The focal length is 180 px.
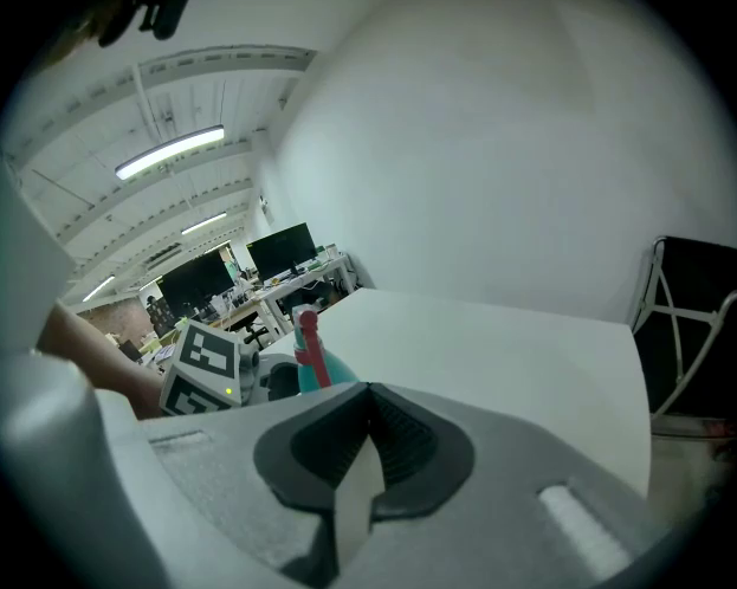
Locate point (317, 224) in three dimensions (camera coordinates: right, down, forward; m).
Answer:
(-0.620, -0.855, 2.034)

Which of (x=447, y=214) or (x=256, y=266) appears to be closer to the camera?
(x=447, y=214)

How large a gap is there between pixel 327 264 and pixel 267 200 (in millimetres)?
1783

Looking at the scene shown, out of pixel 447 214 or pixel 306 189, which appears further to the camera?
pixel 306 189

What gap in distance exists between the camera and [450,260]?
109.9 centimetres

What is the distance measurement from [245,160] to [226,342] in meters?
3.878

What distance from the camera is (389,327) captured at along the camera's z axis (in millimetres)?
437

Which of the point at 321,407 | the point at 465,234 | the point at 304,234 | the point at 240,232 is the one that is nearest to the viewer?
the point at 321,407

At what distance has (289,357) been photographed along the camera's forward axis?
0.782ft

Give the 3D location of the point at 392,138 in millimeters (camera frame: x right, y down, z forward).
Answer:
(147, -986, 905)

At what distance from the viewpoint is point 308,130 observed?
51.77 inches

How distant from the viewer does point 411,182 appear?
99.8 cm

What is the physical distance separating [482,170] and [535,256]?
506mm

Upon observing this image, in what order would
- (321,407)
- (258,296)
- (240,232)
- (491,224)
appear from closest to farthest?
(321,407)
(491,224)
(258,296)
(240,232)

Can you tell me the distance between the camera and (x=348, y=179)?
134.1 cm

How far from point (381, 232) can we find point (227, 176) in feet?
11.780

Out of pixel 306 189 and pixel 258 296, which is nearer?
pixel 258 296

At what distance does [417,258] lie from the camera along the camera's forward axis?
128.8 cm

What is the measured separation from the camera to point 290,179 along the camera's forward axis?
6.458 ft

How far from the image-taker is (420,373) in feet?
0.936

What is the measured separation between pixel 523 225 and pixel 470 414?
39.79 inches

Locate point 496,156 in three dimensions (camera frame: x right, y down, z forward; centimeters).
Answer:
(60.2, -65.1, 60.0)

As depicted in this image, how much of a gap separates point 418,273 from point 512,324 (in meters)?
1.087
